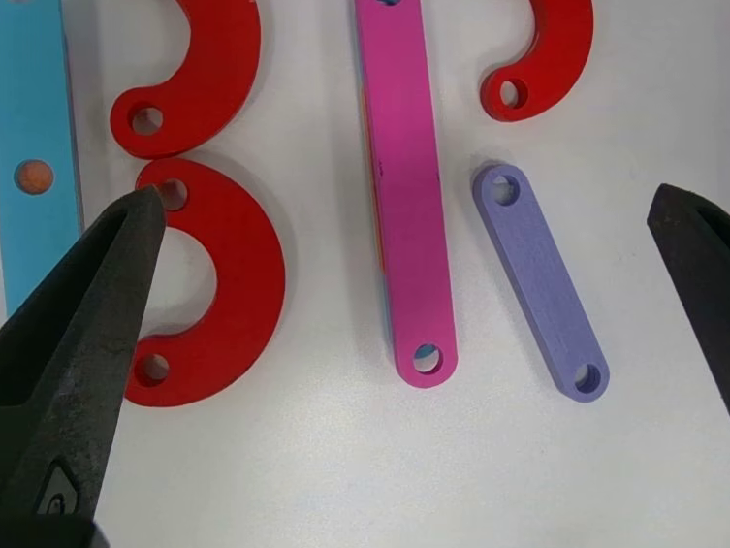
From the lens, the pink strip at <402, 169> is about 19.5 cm away.
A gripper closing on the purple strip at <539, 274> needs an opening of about 2.0 cm.
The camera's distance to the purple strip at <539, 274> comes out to 20.8 cm.
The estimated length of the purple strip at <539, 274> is 8.9 cm.
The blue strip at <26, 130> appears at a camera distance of 16.5 cm.
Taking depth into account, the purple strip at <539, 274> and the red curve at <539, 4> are 9.0 cm apart.
